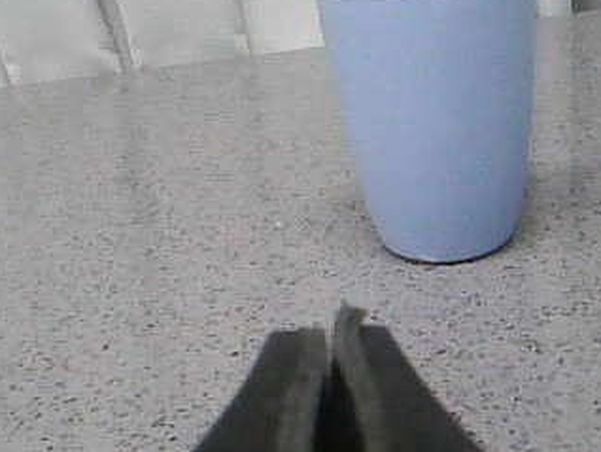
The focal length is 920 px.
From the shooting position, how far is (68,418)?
29.0 cm

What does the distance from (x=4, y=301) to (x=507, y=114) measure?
206 millimetres

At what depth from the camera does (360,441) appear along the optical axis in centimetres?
9.2

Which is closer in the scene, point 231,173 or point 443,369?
point 443,369

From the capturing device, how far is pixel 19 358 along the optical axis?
1.077ft

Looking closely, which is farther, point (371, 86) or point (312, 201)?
point (312, 201)

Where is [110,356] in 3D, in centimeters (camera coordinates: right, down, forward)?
(-6.4, 4.4, 31.9)

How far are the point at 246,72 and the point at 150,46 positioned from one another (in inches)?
3.58

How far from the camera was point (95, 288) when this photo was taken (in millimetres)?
369

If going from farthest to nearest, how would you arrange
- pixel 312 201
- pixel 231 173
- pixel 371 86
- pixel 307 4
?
pixel 307 4
pixel 231 173
pixel 312 201
pixel 371 86

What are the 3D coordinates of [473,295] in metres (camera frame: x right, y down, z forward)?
(0.060, 0.024, 0.320)

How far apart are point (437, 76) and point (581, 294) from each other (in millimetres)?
87

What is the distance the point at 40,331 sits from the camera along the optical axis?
0.34 meters

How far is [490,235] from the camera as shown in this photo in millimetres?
338

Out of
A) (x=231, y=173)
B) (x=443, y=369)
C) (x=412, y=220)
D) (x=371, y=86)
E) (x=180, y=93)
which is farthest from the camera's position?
(x=180, y=93)

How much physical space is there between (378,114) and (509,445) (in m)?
0.12

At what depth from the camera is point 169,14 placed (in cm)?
66.9

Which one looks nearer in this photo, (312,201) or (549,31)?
(312,201)

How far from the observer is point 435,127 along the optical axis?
311 mm

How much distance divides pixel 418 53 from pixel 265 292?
106 millimetres

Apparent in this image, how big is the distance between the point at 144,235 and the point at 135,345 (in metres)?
0.09

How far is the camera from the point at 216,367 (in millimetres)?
303

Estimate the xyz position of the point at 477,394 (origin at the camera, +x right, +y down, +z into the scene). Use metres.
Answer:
(0.051, 0.048, 0.269)
